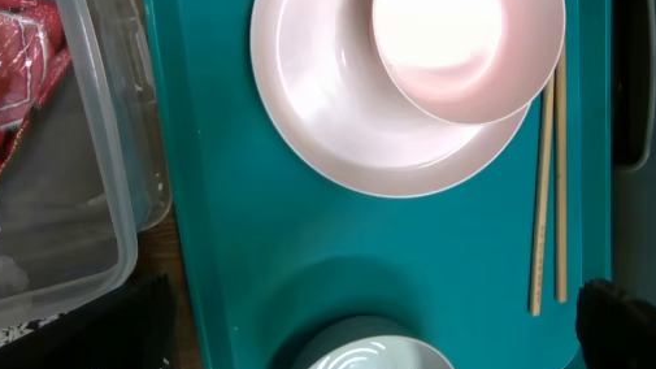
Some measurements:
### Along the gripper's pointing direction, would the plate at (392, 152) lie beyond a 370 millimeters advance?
No.

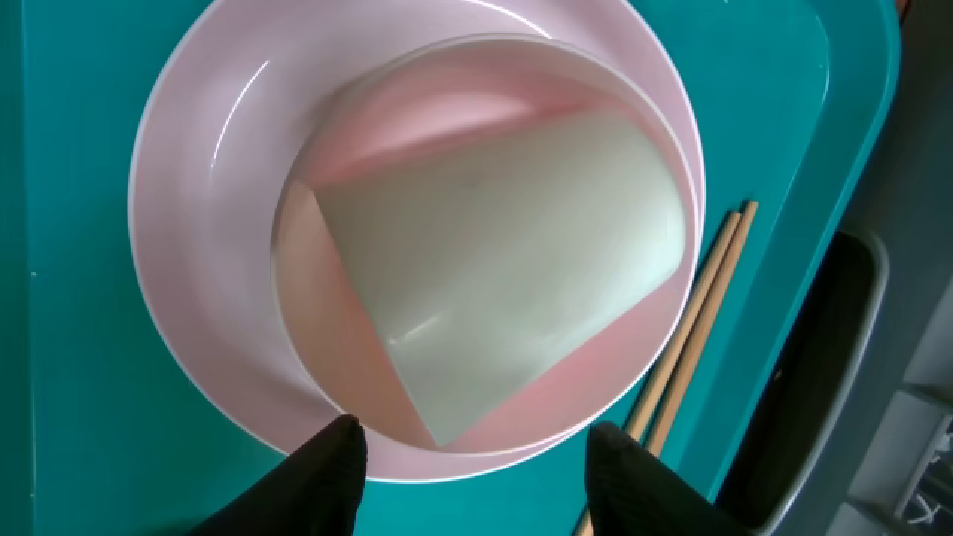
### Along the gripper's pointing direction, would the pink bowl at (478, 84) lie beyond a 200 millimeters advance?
No.

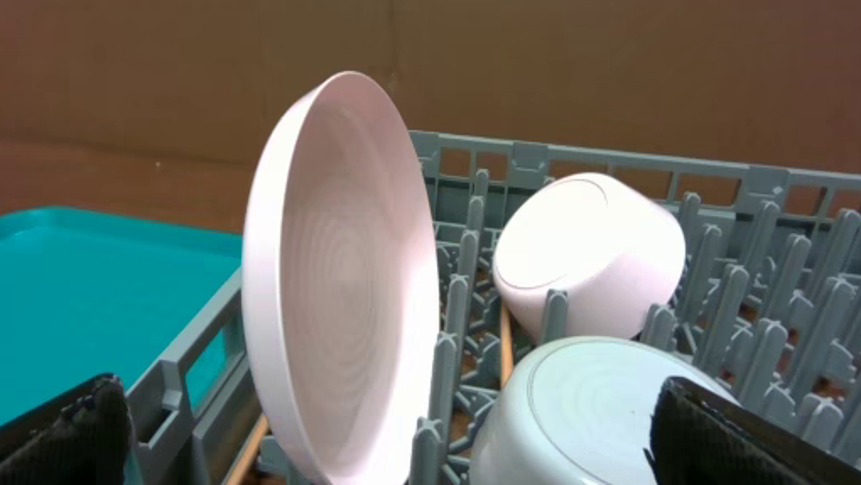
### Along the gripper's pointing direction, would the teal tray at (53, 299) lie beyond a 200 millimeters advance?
Yes.

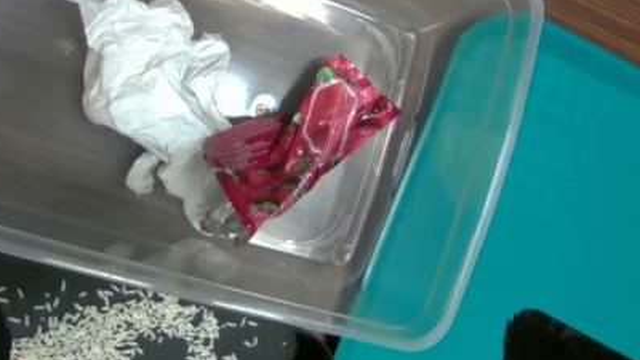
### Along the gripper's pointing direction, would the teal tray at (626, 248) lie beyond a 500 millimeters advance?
No.

